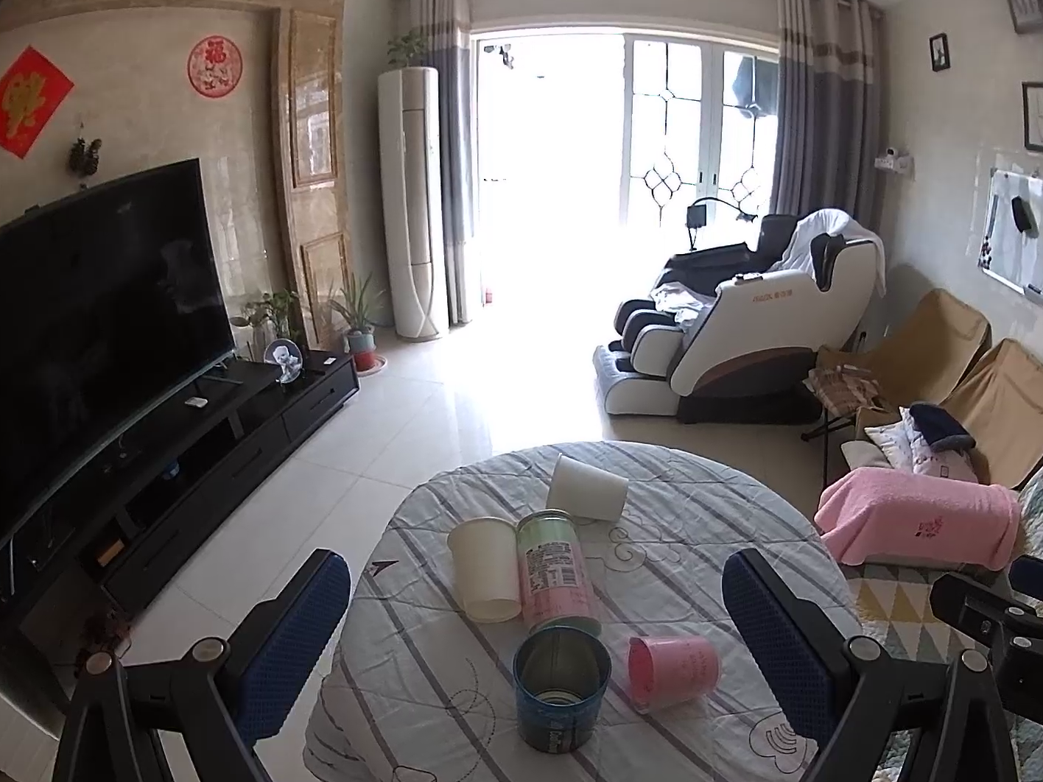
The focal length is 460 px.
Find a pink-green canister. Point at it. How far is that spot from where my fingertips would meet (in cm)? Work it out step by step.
Where the fingertips would meet: at (532, 540), depth ≈ 13.1 cm
Pink-green canister: at (556, 571), depth ≈ 39.4 cm
Ahead = object depth - fingertip depth = 39.4 - 13.1 = 26.3 cm
Right of the fingertips ≈ 2.1 cm
Down from the fingertips ≈ 10.0 cm
Total distance = √(ahead² + right² + down²) = √(26.3² + 2.1² + 10.0²) = 28.2 cm
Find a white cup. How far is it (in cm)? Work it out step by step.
Position in the image: (589, 490)
Opposite edges: (552, 481), (624, 507)
Span in pixels = √((624 - 552)² + (507 - 481)²) = 77 px
Actual span ≈ 8.8 cm
Distance = focal length × actual span / span in pixels = 460 × 8.8 / 77 = 52.6 cm
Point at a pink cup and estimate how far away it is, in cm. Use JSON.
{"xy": [674, 672], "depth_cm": 31.1}
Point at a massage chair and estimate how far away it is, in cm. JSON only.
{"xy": [750, 328], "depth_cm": 168.2}
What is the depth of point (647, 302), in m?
2.153
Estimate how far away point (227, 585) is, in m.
1.179
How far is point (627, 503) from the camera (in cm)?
55.9
